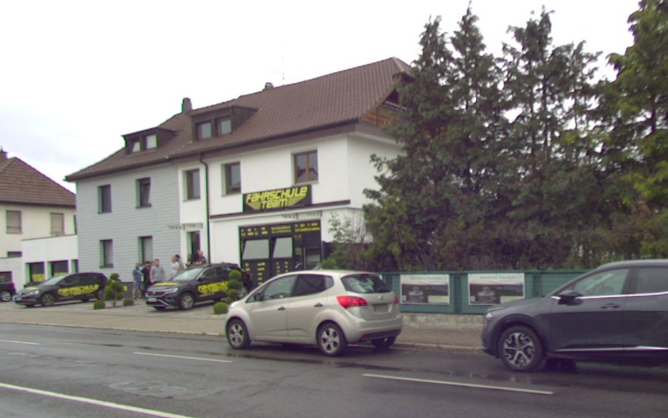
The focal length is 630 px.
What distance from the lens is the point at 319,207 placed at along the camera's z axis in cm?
2505

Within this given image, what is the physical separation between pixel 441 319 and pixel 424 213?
8.36ft

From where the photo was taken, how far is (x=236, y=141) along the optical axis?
28.2 meters

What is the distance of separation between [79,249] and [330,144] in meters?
18.6

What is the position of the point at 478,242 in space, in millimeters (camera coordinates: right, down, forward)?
(3390, 758, 14446)

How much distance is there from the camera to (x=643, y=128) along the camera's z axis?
1529cm

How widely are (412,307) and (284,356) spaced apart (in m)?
4.52

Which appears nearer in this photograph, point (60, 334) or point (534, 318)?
point (534, 318)

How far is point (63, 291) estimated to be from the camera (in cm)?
3064

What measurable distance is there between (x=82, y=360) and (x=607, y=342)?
913cm

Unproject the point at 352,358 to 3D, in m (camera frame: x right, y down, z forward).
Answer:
(0.35, 2.58, 11.09)

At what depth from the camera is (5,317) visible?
25427 millimetres

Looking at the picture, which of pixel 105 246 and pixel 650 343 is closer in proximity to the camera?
pixel 650 343

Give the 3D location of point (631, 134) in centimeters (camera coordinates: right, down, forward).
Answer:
(666, -164, 1360)

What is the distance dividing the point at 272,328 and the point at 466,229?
514 centimetres

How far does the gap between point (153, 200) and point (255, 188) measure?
23.7 ft

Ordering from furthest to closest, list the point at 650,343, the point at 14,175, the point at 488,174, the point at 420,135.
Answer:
the point at 14,175 → the point at 420,135 → the point at 488,174 → the point at 650,343

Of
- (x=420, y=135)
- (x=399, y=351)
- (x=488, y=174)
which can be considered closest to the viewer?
(x=399, y=351)

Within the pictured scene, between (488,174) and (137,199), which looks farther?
(137,199)

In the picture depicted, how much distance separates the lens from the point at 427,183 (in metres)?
15.4

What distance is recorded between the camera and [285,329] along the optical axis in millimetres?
12312

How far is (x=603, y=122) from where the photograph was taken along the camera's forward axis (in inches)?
570

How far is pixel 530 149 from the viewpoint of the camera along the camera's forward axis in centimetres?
1473
